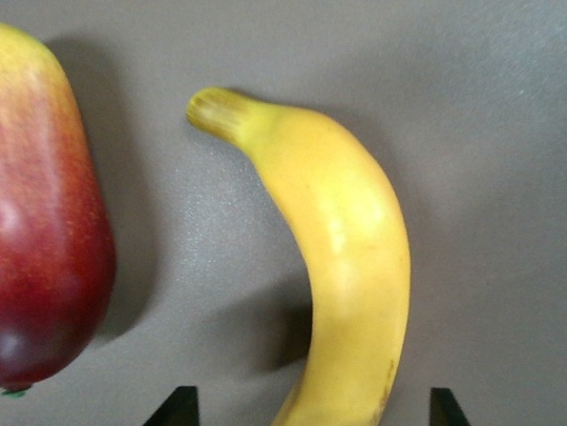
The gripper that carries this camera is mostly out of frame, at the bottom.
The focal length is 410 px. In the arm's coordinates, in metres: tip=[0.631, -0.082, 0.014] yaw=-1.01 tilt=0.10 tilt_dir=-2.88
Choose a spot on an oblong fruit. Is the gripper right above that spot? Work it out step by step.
Oblong fruit: pixel (47, 210)
Going straight down, the gripper lands at: (313, 411)
Gap right in the picture ≈ -0.079 m
Gap up in the picture ≈ 0.084 m
Picture right, in the arm's axes = (cos(yaw), sin(yaw)) = (cos(-1.01), sin(-1.01)) = (0.532, -0.847)
Picture up, in the arm's axes = (-sin(yaw), cos(yaw)) = (0.847, 0.532)
Move = gap right × picture right + gap up × picture up = -0.079 × (0.532, -0.847) + 0.084 × (0.847, 0.532) = (0.029, 0.112) m
New position = tip + move = (0.631, -0.082) + (0.029, 0.112) = (0.660, 0.030) m
Length of the move = √(0.029² + 0.112²) = 0.116 m
Lined up (within 0.02 m)? 0.116 ≥ 0.02, so no
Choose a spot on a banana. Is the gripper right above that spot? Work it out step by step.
Banana: pixel (347, 274)
Going straight down, the gripper lands at: (313, 411)
Gap right in the picture ≈ 0.015 m
Gap up in the picture ≈ 0.061 m
Picture right, in the arm's axes = (cos(yaw), sin(yaw)) = (cos(-1.01), sin(-1.01)) = (0.532, -0.847)
Picture up, in the arm's axes = (-sin(yaw), cos(yaw)) = (0.847, 0.532)
Move = gap right × picture right + gap up × picture up = 0.015 × (0.532, -0.847) + 0.061 × (0.847, 0.532) = (0.060, 0.020) m
New position = tip + move = (0.631, -0.082) + (0.060, 0.020) = (0.691, -0.062) m
Length of the move = √(0.060² + 0.020²) = 0.063 m
Lined up (within 0.02 m)? 0.063 ≥ 0.02, so no
